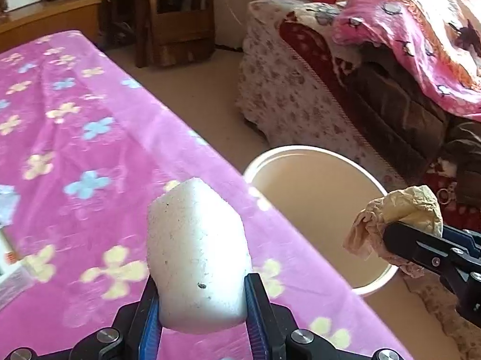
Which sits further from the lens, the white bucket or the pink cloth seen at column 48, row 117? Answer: the white bucket
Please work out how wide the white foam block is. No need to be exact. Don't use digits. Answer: forty-one millimetres
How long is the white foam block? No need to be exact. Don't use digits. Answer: sixty millimetres
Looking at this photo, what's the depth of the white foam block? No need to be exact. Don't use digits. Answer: one hundred one millimetres
